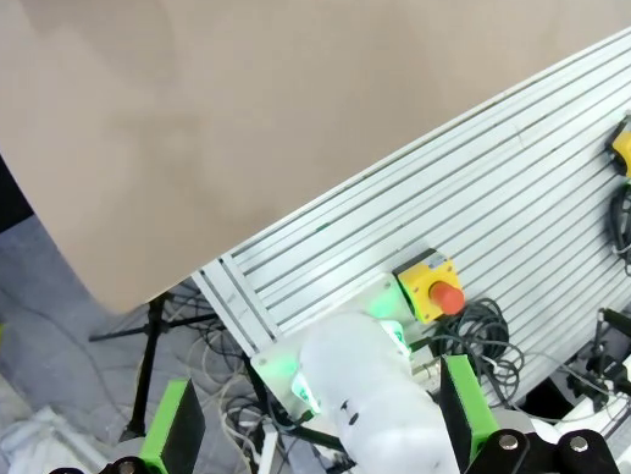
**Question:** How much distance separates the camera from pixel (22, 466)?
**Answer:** 1.225 meters

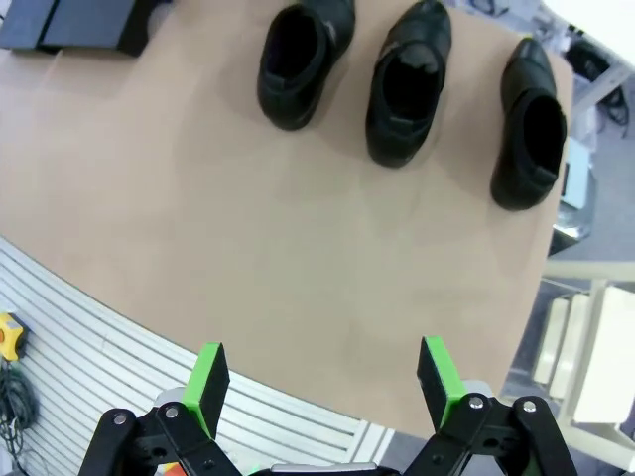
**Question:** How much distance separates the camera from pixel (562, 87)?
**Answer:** 0.421 meters

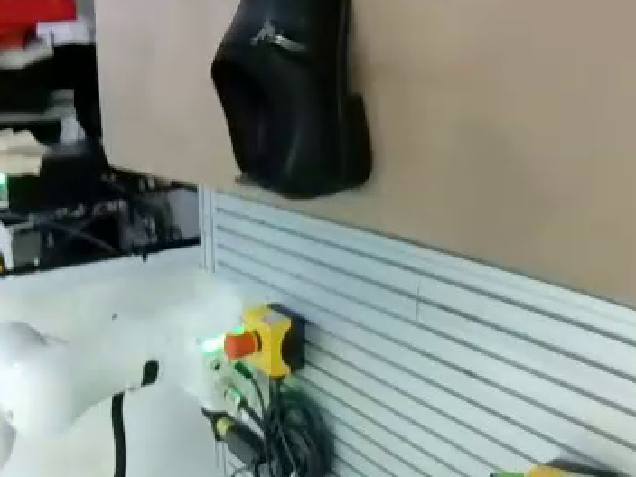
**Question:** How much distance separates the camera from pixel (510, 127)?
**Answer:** 0.408 meters

